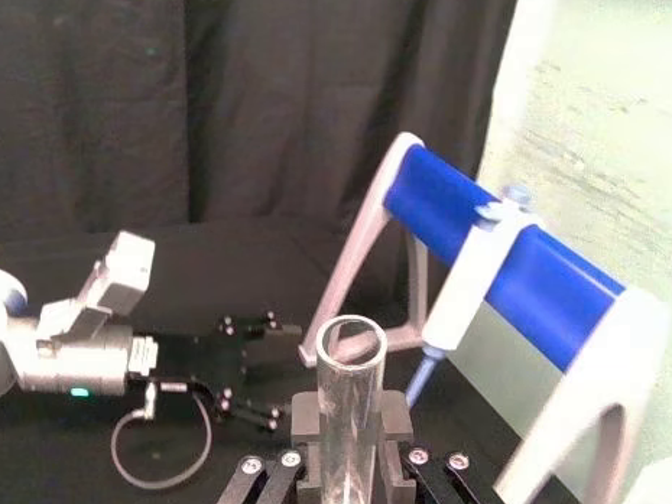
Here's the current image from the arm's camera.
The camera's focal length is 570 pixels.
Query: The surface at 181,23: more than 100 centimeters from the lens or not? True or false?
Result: False.
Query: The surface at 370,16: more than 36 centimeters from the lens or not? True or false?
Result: True.
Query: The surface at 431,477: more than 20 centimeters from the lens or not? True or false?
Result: False.
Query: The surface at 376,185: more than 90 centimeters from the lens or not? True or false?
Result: False.
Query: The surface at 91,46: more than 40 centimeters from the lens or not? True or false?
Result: True.
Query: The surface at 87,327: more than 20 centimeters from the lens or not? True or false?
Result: True.
